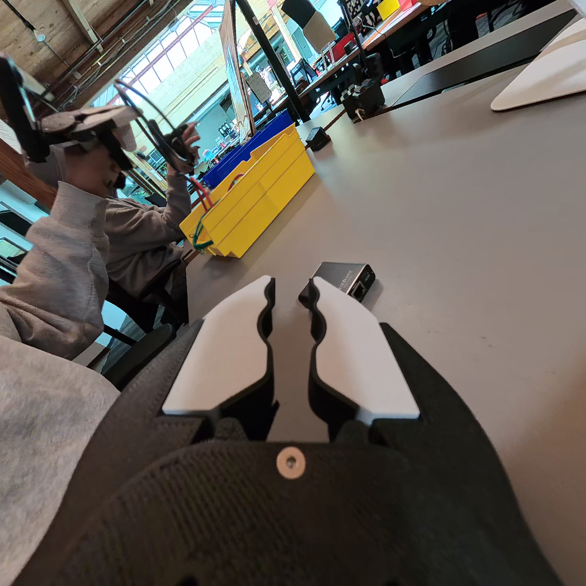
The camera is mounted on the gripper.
Q: what's the real distance the surface at (282, 276) to the surface at (507, 351)
[mm]
A: 251
Q: Depth check: which is nearer the camera, the surface at (507, 351) or the surface at (417, 292)?
A: surface at (507, 351)
Q: Is the surface at (106, 60) in excess of 10000mm from the lens? (Y/N)
A: N
Q: Depth of the surface at (282, 276) from the viewer, in mm?
A: 342
Q: Please report how much more distance separates the camera from the surface at (50, 88) than from the surface at (18, 14). [mm]
A: 1010
Q: depth of the surface at (210, 331)
[mm]
A: 89
Q: Say how far the surface at (210, 331) is from the surface at (18, 14). [mm]
A: 5670
